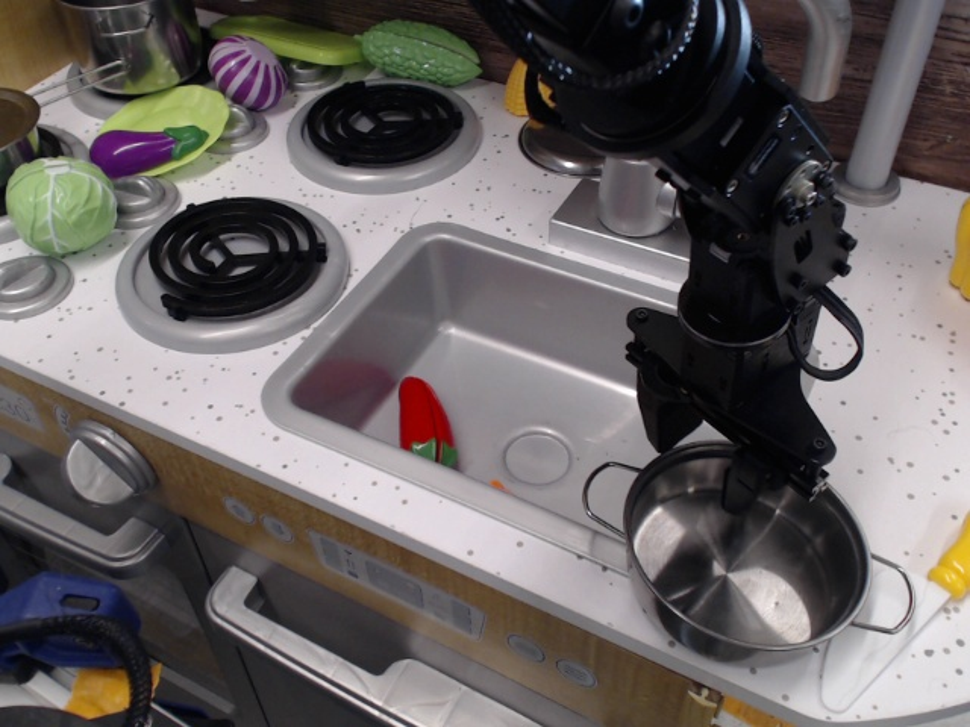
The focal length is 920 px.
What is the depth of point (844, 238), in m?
0.31
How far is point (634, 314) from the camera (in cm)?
39.6
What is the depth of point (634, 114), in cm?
20.9
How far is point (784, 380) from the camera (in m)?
0.36
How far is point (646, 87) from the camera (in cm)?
20.6
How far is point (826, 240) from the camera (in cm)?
29.9
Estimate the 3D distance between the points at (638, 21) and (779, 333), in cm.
16.3
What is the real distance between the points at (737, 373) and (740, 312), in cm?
3.2
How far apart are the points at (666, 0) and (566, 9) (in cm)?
2.6
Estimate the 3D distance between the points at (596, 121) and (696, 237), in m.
0.10
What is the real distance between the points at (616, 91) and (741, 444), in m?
0.21
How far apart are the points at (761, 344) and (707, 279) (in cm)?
3.0
